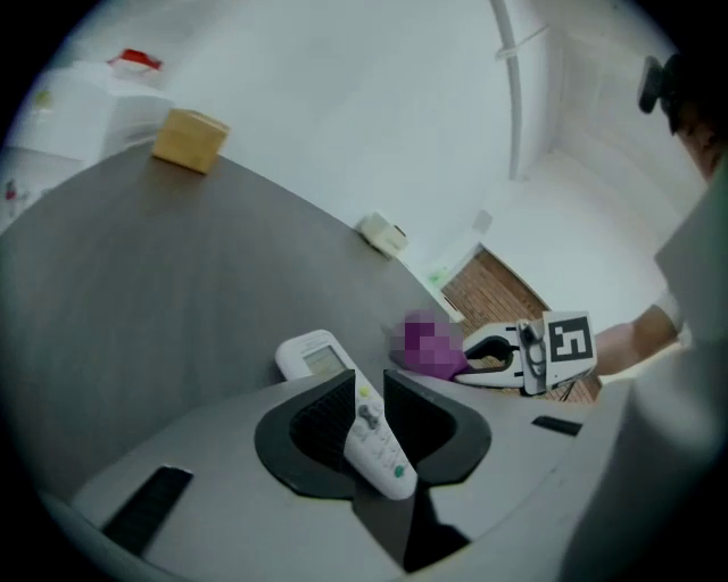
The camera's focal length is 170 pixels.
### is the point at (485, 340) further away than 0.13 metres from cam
Yes

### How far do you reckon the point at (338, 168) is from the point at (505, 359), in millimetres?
Around 711 millimetres

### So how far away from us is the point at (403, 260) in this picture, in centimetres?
Around 124.3 centimetres

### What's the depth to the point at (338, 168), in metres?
Around 0.544 metres

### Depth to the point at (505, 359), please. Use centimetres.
Around 20.0 centimetres

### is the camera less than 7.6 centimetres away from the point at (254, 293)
No

